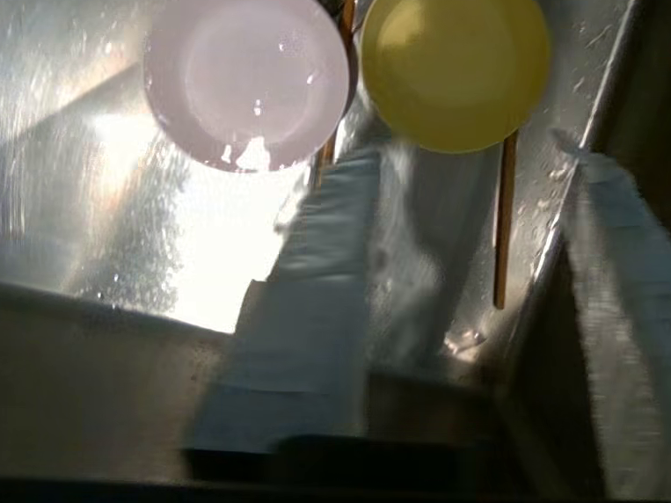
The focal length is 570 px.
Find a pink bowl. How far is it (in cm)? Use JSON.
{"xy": [249, 68], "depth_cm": 34.5}
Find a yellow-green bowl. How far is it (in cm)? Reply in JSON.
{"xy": [457, 51], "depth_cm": 35.8}
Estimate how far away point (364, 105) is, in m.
0.393
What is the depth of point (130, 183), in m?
0.387
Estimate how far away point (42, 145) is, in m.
0.376
